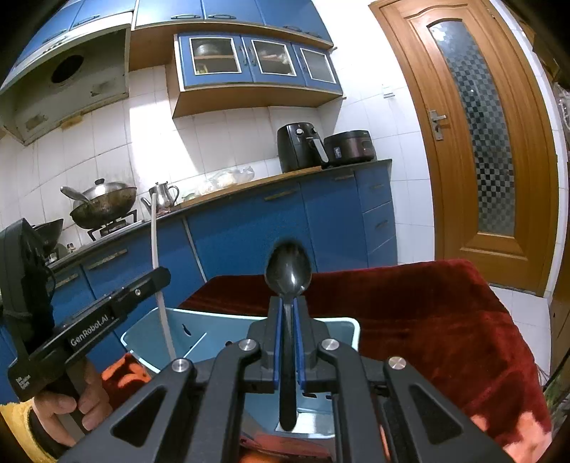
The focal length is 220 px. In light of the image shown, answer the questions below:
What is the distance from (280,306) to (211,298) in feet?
1.189

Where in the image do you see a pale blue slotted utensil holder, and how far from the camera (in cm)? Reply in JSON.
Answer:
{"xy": [199, 334], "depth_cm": 17.7}

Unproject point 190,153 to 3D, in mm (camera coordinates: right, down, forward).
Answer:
(-522, -518, 1045)

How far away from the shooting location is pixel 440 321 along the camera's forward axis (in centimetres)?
20.3

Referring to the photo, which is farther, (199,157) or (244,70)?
(199,157)

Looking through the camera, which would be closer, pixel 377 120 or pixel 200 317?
pixel 200 317

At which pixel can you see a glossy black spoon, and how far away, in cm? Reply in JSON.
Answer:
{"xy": [290, 270], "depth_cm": 13.5}

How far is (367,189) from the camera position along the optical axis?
1.134 meters

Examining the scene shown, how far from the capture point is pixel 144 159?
904mm

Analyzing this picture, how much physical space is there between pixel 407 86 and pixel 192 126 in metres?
1.285

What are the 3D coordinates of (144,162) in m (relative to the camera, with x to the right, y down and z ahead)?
(-0.738, -0.443, 0.907)

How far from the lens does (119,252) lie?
50.7cm

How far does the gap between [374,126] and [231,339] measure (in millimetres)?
1495

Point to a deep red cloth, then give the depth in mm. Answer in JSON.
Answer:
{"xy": [428, 320], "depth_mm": 216}

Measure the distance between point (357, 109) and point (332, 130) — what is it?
28.3cm

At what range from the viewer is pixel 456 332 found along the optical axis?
175 millimetres

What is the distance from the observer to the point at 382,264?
4.368 ft

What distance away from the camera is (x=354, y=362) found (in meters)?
0.068

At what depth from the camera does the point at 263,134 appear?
4.194 feet

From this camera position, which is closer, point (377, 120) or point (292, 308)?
point (292, 308)
